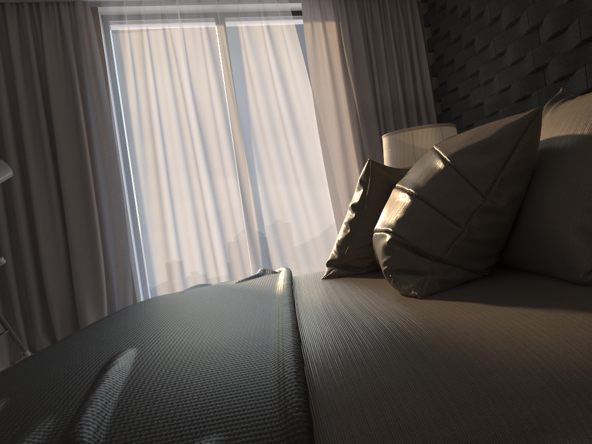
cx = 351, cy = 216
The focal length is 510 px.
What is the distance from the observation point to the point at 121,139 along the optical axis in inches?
139

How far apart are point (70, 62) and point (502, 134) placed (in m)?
3.25

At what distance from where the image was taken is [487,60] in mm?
3086

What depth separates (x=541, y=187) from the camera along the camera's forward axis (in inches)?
46.5

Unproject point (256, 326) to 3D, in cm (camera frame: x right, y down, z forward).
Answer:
(-19, 22, 100)

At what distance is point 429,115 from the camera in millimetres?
4141

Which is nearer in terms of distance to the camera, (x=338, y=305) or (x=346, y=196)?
(x=338, y=305)

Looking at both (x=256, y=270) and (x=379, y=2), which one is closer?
(x=256, y=270)

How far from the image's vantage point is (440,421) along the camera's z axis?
63 centimetres

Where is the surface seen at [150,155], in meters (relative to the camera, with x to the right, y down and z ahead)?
(-1.41, -0.43, 3.56)

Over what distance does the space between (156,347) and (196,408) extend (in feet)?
1.11

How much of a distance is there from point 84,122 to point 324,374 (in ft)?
10.7

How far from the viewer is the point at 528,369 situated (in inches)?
27.7

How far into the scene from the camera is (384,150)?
2.92 metres

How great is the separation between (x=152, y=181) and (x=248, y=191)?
2.19 ft

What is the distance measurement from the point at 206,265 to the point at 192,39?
164 cm

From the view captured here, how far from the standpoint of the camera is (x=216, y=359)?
82cm

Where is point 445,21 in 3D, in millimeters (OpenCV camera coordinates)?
(665, -1385, 3608)

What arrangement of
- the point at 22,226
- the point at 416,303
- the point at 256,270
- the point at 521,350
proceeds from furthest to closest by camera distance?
1. the point at 256,270
2. the point at 22,226
3. the point at 416,303
4. the point at 521,350

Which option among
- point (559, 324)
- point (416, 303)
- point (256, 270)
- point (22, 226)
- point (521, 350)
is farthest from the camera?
point (256, 270)

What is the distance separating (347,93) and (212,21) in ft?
3.65

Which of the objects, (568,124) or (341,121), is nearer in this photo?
(568,124)

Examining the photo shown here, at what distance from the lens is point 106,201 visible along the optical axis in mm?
3424
